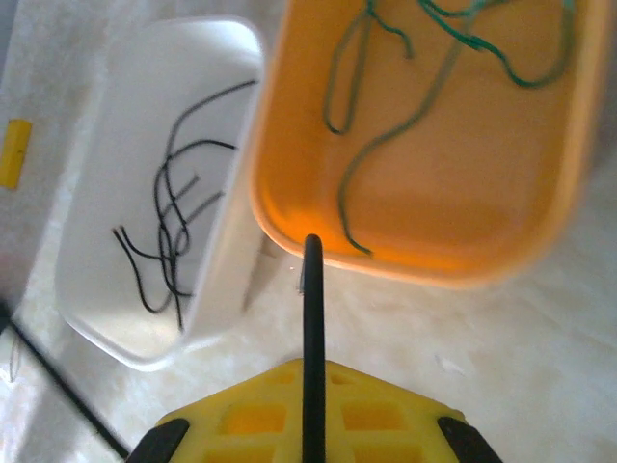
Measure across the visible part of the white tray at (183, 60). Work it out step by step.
Physical size ≈ 24.1 cm
Edge pixels: (126, 364), (223, 18)
Size in the image = √((223 − 126)² + (364 − 18)²) = 359 px
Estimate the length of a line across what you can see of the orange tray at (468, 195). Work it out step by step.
Physical size ≈ 16.2 cm
Edge pixels: (254, 142), (590, 142)
Size in the image = 590 − 254 = 336 px
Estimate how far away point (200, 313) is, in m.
0.23
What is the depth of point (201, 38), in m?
0.29
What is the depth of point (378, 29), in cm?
26.5
